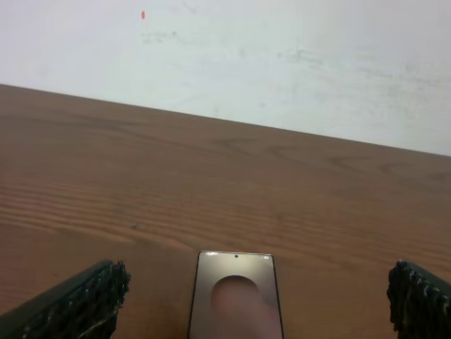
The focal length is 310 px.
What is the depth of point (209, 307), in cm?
26.3
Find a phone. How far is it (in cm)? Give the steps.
Position in the image: (236, 312)
Edges: (194, 295), (277, 295)
Size in pixels = 277 - 194 = 83 px
Real size ~ 7.6 cm
Distance = focal length * real size / size in pixels = 310 * 7.6 / 83 = 28.4 cm
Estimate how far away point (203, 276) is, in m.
0.288
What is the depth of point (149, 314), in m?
0.249
